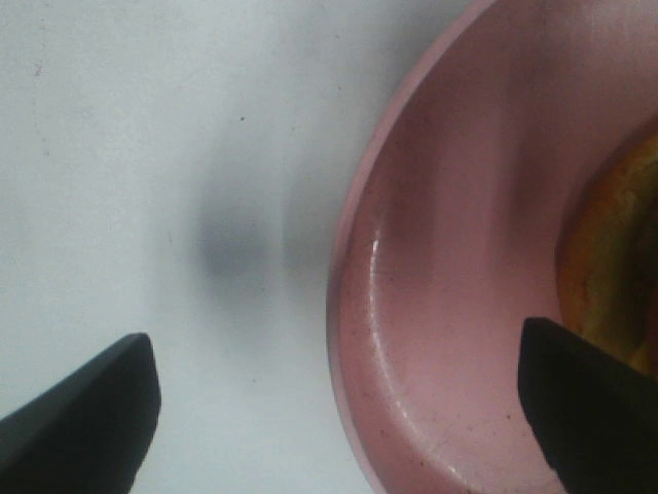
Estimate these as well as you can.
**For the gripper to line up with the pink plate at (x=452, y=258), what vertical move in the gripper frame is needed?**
Up: 1.0 centimeters.

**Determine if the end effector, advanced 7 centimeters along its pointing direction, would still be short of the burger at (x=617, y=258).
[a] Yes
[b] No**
[b]

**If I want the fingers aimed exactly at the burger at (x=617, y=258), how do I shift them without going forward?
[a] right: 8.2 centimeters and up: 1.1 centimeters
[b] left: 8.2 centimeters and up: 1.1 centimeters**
[a]

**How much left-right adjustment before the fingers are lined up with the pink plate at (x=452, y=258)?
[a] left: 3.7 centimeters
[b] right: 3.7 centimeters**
[b]

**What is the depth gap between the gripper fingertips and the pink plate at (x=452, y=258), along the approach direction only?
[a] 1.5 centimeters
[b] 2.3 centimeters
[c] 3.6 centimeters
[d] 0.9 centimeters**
[c]

